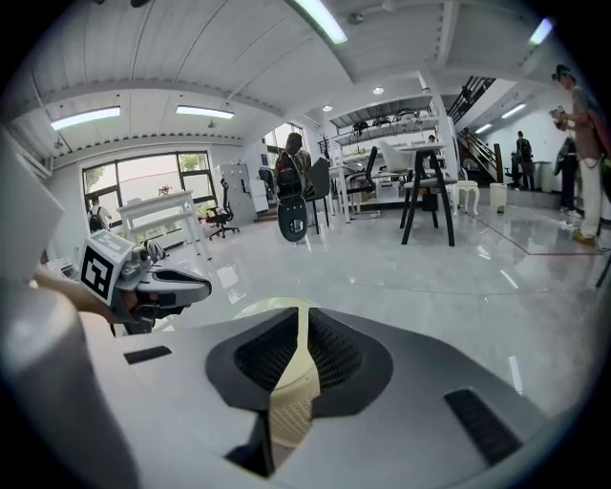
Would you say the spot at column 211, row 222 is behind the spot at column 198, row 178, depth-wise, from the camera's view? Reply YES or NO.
NO
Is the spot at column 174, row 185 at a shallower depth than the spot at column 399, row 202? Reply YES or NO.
NO
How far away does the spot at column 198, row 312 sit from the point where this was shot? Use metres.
0.61
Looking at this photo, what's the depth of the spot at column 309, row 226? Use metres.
2.09
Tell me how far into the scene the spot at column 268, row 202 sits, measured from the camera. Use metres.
4.99
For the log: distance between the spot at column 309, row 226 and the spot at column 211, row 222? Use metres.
2.12
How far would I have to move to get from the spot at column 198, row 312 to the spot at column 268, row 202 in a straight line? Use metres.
4.75
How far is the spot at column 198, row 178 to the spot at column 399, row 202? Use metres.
5.19
